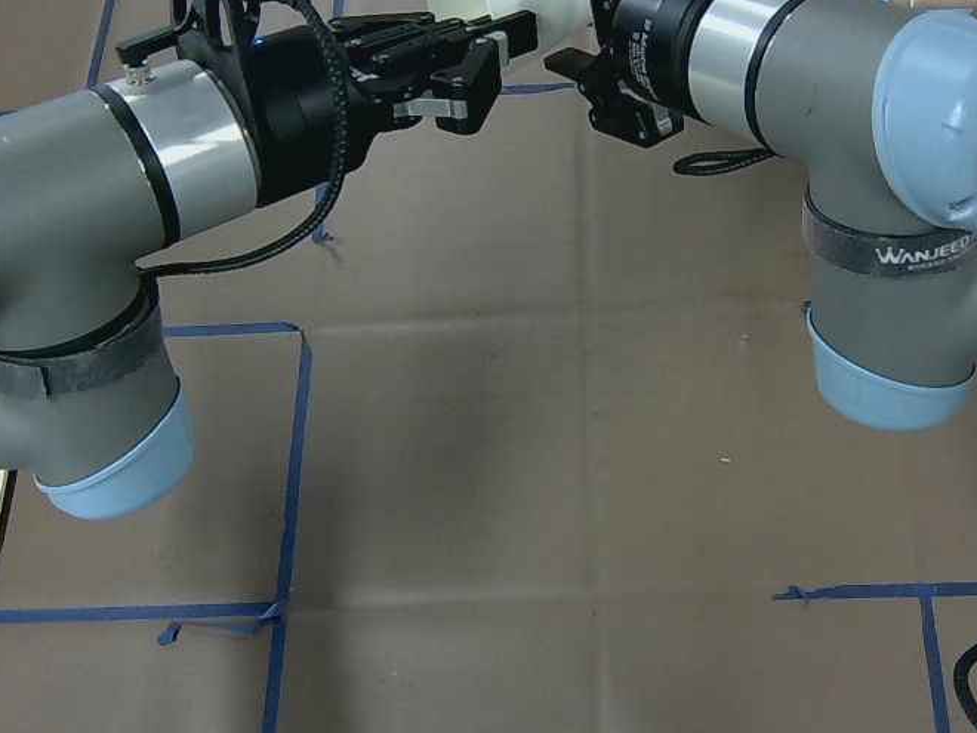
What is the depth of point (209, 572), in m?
0.81
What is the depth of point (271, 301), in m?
0.91
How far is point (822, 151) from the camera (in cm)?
42.6
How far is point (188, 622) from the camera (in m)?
0.80
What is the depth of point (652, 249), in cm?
90.3
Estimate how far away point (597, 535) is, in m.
0.81
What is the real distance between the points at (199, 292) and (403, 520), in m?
0.28
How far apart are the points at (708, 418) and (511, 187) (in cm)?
27.9
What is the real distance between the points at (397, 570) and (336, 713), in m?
0.11
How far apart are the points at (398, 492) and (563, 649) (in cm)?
18.0
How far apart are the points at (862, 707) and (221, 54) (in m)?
0.61
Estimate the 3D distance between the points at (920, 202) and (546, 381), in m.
0.50
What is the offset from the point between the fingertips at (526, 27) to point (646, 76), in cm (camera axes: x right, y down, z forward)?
6.2, 4.5, -7.1
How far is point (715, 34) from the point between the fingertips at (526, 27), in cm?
15.2
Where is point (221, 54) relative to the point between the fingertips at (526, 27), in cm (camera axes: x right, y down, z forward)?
-12.9, 4.8, -12.4
